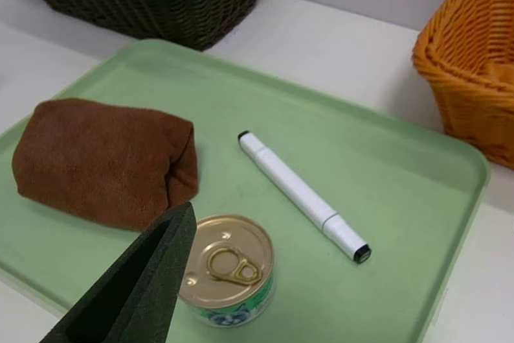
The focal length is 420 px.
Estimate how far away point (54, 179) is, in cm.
28.9
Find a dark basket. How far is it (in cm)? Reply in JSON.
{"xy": [189, 21], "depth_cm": 40.2}
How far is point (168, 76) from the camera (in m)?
0.42
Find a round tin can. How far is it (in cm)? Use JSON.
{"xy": [226, 288], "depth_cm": 24.7}
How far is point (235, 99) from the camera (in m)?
0.40
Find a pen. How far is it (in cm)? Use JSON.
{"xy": [307, 200], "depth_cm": 30.9}
